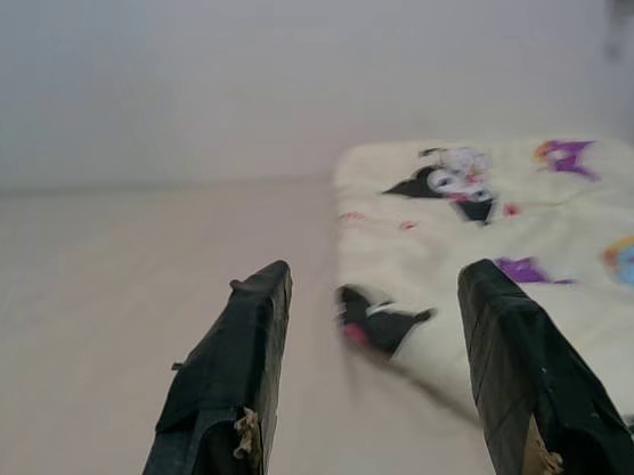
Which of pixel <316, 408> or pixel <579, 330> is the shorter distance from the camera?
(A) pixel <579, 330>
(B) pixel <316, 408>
A
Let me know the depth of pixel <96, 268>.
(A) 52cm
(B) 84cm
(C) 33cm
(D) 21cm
B
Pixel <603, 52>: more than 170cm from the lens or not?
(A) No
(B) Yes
A
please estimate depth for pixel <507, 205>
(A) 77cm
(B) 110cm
A
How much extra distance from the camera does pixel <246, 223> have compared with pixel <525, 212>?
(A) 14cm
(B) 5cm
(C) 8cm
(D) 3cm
A
